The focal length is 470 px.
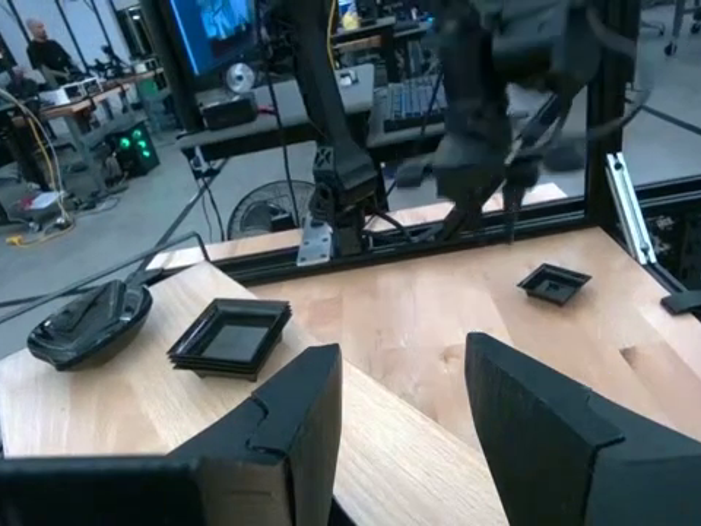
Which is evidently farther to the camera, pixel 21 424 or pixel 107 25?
pixel 107 25

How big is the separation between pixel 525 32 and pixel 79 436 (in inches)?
22.21

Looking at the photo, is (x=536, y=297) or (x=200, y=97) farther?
(x=200, y=97)

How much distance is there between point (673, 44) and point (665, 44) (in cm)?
7.9

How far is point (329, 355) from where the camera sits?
0.305ft

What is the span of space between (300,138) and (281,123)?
0.291 ft

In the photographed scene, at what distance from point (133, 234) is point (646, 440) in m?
3.58

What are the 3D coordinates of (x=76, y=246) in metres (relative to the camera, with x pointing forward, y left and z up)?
(3.299, 1.913, 0.116)

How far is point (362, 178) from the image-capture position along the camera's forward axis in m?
0.65

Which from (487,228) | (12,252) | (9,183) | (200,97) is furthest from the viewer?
(9,183)

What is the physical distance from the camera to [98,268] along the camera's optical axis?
2909mm

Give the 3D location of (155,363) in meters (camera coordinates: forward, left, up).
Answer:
(0.568, 0.235, -0.121)

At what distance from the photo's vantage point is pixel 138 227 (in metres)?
3.38

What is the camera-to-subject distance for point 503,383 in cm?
8.3

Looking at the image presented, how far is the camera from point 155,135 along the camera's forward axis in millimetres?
4846

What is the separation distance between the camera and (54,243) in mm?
3451

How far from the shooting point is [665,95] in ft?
10.96
